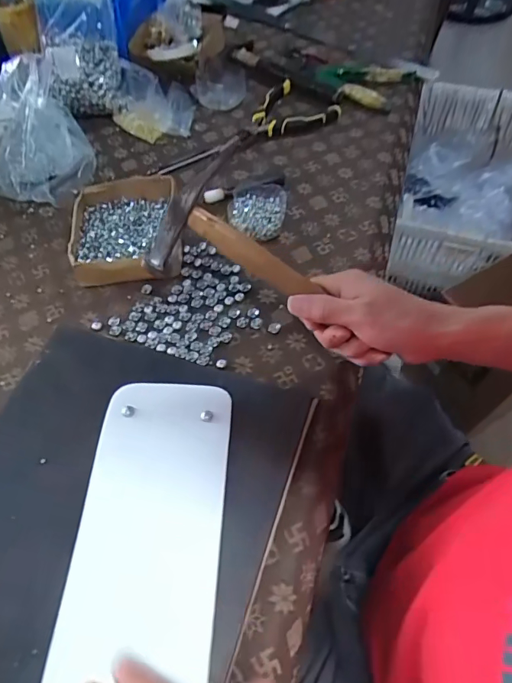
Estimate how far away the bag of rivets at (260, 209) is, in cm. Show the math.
Opposite edges: (227, 212), (286, 212)
Actual size ≈ 7.6 cm
Size in pixels = 286 - 227 = 59 px
Focal length ≈ 460 px
Depth = focal length · actual size / size in pixels = 460 · 7.6 / 59 = 59.3 cm
